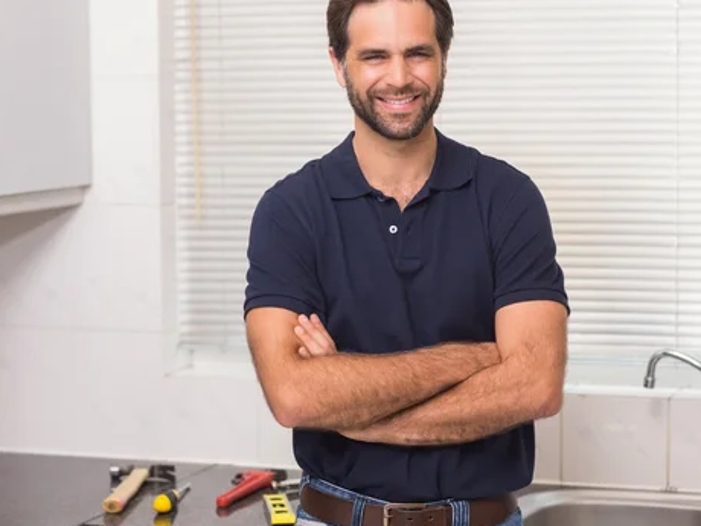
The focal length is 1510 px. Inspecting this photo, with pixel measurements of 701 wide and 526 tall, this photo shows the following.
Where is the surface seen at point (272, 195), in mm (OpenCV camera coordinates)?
(-120, -102, 2296)

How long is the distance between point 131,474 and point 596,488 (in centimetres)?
94

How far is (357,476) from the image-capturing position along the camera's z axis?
2.20 meters

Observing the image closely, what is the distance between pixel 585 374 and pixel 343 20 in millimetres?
1185

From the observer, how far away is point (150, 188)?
330 centimetres

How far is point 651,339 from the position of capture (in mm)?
3095

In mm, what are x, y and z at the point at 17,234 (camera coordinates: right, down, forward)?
(-748, -65, 3380)

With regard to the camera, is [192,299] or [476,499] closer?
[476,499]

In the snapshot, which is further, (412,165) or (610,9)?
(610,9)

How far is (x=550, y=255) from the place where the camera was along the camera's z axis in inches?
88.9

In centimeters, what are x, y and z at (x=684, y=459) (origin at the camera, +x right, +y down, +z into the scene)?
(67, 39, 300)

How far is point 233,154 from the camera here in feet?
10.9

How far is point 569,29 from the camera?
122 inches

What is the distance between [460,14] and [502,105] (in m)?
0.21

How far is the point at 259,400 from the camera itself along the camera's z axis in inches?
128

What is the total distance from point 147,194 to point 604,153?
0.99 m

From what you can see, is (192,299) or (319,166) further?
(192,299)

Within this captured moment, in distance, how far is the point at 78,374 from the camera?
3369 millimetres

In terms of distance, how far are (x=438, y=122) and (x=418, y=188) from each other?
92 centimetres

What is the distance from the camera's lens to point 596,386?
123 inches

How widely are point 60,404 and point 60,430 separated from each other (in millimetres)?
59
